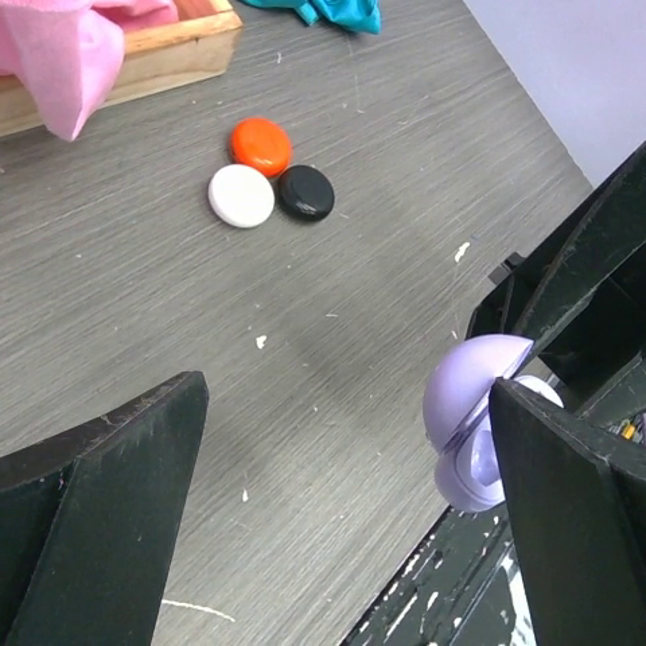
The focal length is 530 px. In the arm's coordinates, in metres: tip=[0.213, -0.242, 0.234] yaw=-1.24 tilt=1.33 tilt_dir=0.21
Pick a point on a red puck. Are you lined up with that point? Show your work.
Red puck: pixel (261, 146)
Spot straight below the gripper: (179, 477)
Offset right in the picture ≈ 0.020 m
Offset up in the picture ≈ 0.250 m
Picture right, in the arm's axes = (cos(yaw), sin(yaw)) = (cos(-1.24), sin(-1.24)) = (0.325, -0.946)
Picture up, in the arm's axes = (-sin(yaw), cos(yaw)) = (0.946, 0.325)
Move = offset right × picture right + offset up × picture up = 0.020 × (0.325, -0.946) + 0.250 × (0.946, 0.325) = (0.243, 0.062) m
Goal = tip + move = (0.213, -0.242) + (0.243, 0.062) = (0.456, -0.180) m
Distance to move = √(0.243² + 0.062²) = 0.251 m
Lined up (within 0.02 m)? 0.251 ≥ 0.02, so no
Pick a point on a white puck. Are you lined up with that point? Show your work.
White puck: pixel (241, 195)
Spot straight below the gripper: (179, 477)
Offset right in the picture ≈ 0.011 m
Offset up in the picture ≈ 0.201 m
Picture right, in the arm's axes = (cos(yaw), sin(yaw)) = (cos(-1.24), sin(-1.24)) = (0.325, -0.946)
Picture up, in the arm's axes = (-sin(yaw), cos(yaw)) = (0.946, 0.325)
Move = offset right × picture right + offset up × picture up = 0.011 × (0.325, -0.946) + 0.201 × (0.946, 0.325) = (0.194, 0.055) m
Goal = tip + move = (0.213, -0.242) + (0.194, 0.055) = (0.407, -0.187) m
Distance to move = √(0.194² + 0.055²) = 0.202 m
Lined up (within 0.02 m)? 0.202 ≥ 0.02, so no
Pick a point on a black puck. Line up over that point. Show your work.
Black puck: pixel (306, 191)
Spot straight below the gripper: (179, 477)
Offset right in the picture ≈ 0.062 m
Offset up in the picture ≈ 0.223 m
Picture right, in the arm's axes = (cos(yaw), sin(yaw)) = (cos(-1.24), sin(-1.24)) = (0.325, -0.946)
Picture up, in the arm's axes = (-sin(yaw), cos(yaw)) = (0.946, 0.325)
Move = offset right × picture right + offset up × picture up = 0.062 × (0.325, -0.946) + 0.223 × (0.946, 0.325) = (0.231, 0.014) m
Goal = tip + move = (0.213, -0.242) + (0.231, 0.014) = (0.444, -0.228) m
Distance to move = √(0.231² + 0.014²) = 0.231 m
Lined up before the move (within 0.02 m)? 0.231 ≥ 0.02, so no
